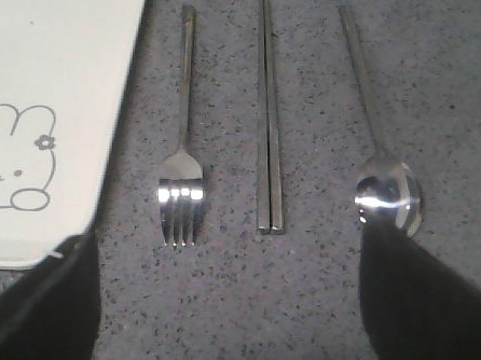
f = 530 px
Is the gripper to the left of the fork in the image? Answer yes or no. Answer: no
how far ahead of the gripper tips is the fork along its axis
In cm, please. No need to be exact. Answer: 16
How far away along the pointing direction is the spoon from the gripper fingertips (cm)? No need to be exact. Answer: 17
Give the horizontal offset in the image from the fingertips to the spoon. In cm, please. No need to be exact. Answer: right by 9
